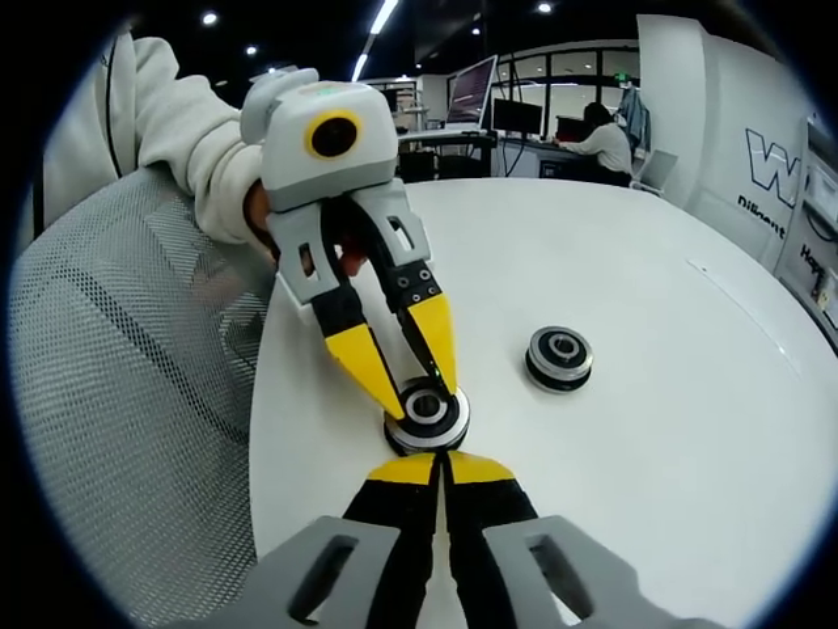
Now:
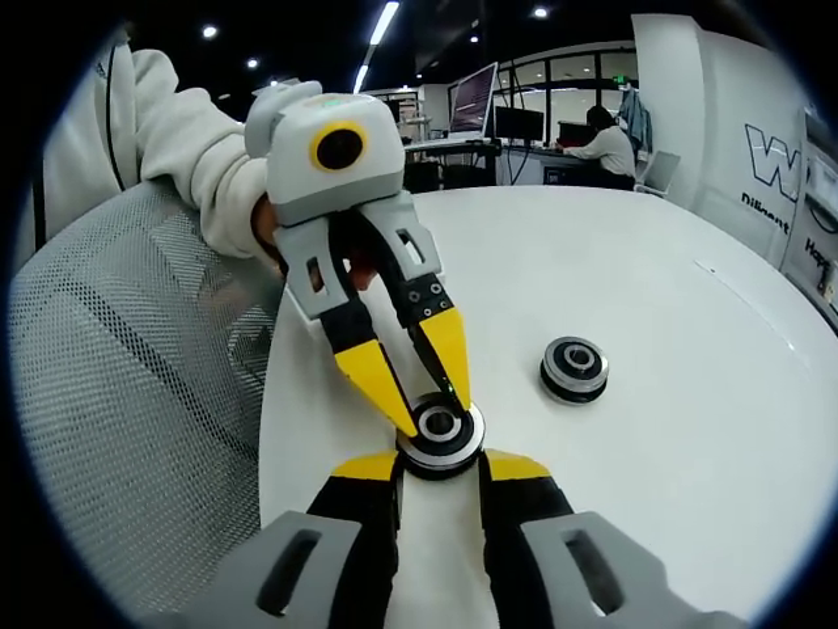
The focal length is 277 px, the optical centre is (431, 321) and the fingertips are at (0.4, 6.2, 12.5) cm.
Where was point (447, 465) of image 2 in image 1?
[432, 447]
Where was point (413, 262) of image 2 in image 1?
[403, 249]
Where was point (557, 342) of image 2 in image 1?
[542, 331]
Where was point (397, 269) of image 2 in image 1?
[387, 255]
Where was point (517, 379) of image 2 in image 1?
[503, 365]
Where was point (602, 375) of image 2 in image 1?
[587, 364]
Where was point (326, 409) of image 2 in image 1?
[316, 392]
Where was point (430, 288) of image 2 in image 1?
[419, 275]
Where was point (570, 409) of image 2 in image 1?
[553, 397]
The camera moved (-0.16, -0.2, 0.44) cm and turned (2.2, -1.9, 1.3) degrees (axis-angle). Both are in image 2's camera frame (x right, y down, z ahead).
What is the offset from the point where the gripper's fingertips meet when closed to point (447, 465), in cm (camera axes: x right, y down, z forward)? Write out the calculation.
Same point in image 1: (432, 447)
Lens distortion: small
Without the rotation = (432, 447) rotated by (-2.2, 1.9, -1.3) degrees = (444, 460)
Shift in y = 460 - 465 = -5 px, too small to triangulate
Depth by eye ≈ 10.9 cm
Right of the camera ≈ 0.7 cm
Down from the camera ≈ 6.3 cm
Offset = (right, down, depth) - fingertips = (0.7, 6.3, 10.9) - (0.4, 6.2, 12.5) = (0.3, 0.1, -1.6) cm
Is that point where the fingertips would close? yes
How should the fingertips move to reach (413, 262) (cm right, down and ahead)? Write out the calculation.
Same point in image 1: (403, 249)
Lens distortion: small
Without the rotation = (403, 249) rotated by (-2.2, 1.9, -1.3) degrees = (411, 261)
Shift in x = 411 - 413 = -2 px, too small to triangulate
Depth by eye ≈ 13.4 cm
Right of the camera = (x - centre x) * depth / focal length = (413 - 431) * 13.4 / 277 = -0.9 cm
Down from the camera = (y - centre y) * depth / focal length = (262 - 321) * 13.4 / 277 = -2.9 cm
Offset = (right, down, depth) - fingertips = (-0.9, -2.9, 13.4) - (0.4, 6.2, 12.5) = (-1.3, -9.1, 0.9) cm
Is that point where the fingertips would close? no
